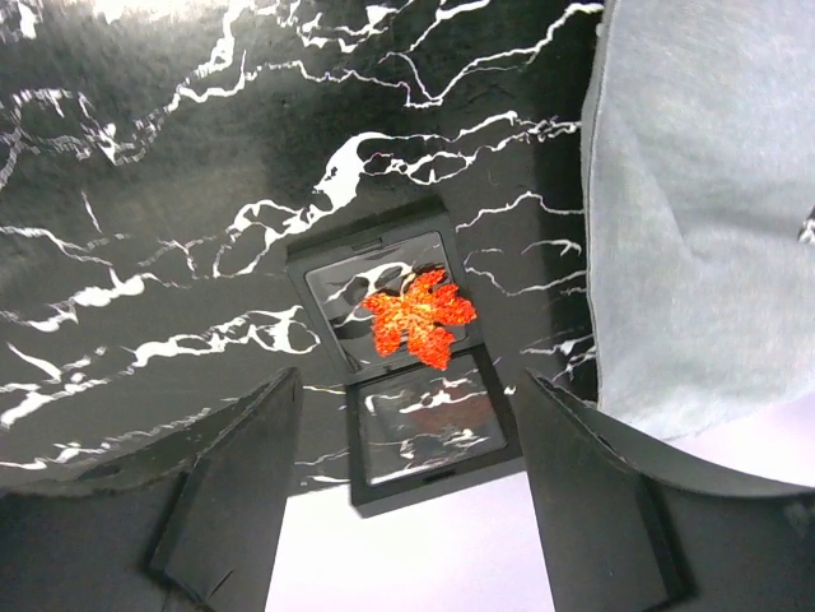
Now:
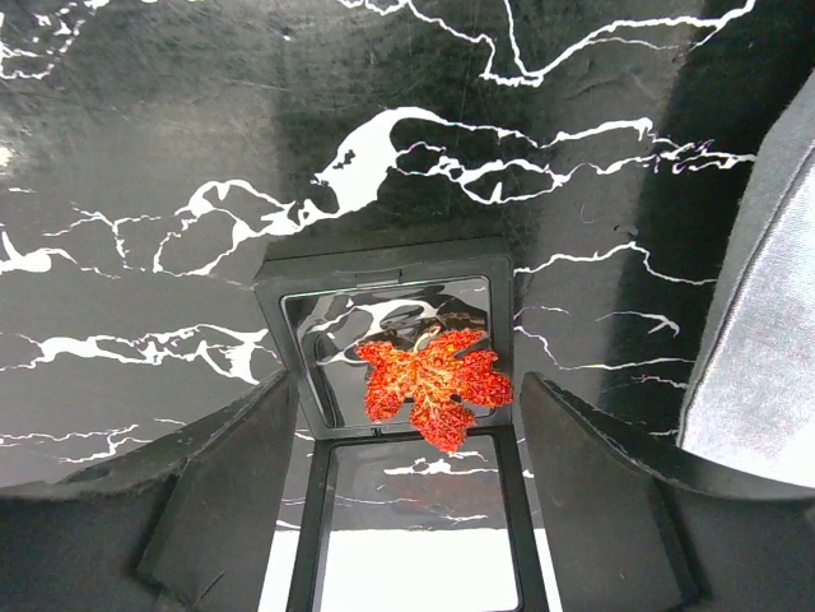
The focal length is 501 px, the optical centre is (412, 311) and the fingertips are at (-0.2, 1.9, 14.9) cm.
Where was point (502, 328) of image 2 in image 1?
[457, 267]
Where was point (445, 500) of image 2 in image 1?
[452, 428]
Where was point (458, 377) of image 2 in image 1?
[435, 307]
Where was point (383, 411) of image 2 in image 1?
[388, 344]
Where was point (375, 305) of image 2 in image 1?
[368, 271]
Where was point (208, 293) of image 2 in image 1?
[252, 286]
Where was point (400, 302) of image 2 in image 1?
[385, 266]
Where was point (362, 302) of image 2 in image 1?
[359, 270]
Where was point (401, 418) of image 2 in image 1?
[403, 352]
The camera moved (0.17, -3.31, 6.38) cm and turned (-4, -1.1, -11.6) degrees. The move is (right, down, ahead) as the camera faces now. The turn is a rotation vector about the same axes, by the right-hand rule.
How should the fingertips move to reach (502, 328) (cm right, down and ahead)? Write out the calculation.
Match in image 1: (457, 267)
Lens distortion: small
Without the rotation = (457, 267) rotated by (4, 1.1, 11.6) degrees = (479, 243)
Parallax in y = 243 - 328 = -85 px
Pixels from centre = 243 - 311 = -68 px
Depth = (focal length · move down - pixels from centre · move ahead) / parallax = (501 · (-3.31) - (-68) · 6.38) / (-85) = (-1658.31 - (-433.84)) / (-85) = -1224.47 / (-85) = 14.4 cm
Right of the camera = (x - centre x) · depth / focal length = (502 - 412) · 14.4 / 501 = 2.6 cm
Down from the camera = (y - centre y) · depth / focal length = (328 - 311) · 14.4 / 501 = 0.5 cm
Offset = (right, down, depth) - fingertips = (2.6, 0.5, 14.4) - (-0.2, 1.9, 14.9) = (2.8, -1.4, -0.5) cm
Between the fingers? maybe
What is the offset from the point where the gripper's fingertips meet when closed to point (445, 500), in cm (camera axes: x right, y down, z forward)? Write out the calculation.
Match in image 1: (452, 428)
Lens distortion: small
Without the rotation = (452, 428) rotated by (4, 1.1, 11.6) degrees = (440, 399)
Parallax in y = 399 - 500 = -101 px
Pixels from centre = 399 - 311 = 88 px
Depth = (focal length · move down - pixels from centre · move ahead) / parallax = (501 · (-3.31) - 88 · 6.38) / (-101) = (-1658.31 - 561.44) / (-101) = -2219.75 / (-101) = 22.0 cm
Right of the camera = (x - centre x) · depth / focal length = (445 - 412) · 22.0 / 501 = 1.4 cm
Down from the camera = (y - centre y) · depth / focal length = (500 - 311) · 22.0 / 501 = 8.3 cm
Offset = (right, down, depth) - fingertips = (1.4, 8.3, 22.0) - (-0.2, 1.9, 14.9) = (1.6, 6.4, 7.1) cm
Between the fingers? no
